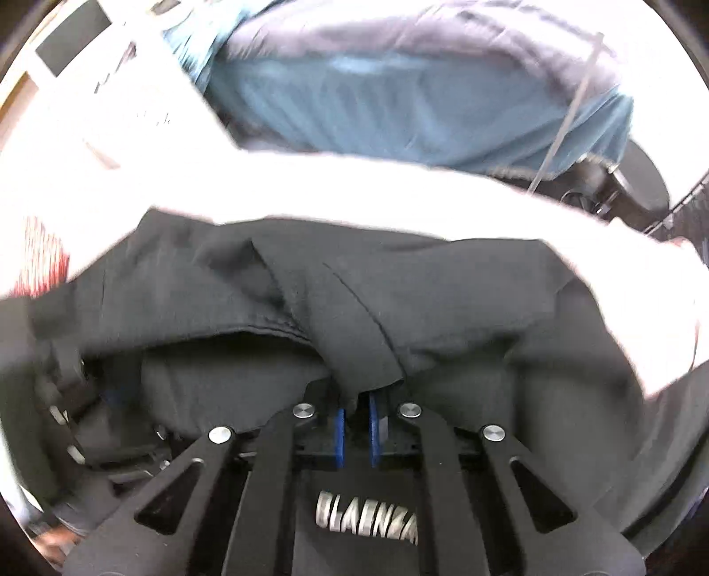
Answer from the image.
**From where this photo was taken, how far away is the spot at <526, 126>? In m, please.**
0.334 m

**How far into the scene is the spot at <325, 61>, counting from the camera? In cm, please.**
45.6 cm

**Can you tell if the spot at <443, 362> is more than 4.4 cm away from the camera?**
yes

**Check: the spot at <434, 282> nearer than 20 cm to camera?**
yes

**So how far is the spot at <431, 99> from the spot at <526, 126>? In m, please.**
0.187 m

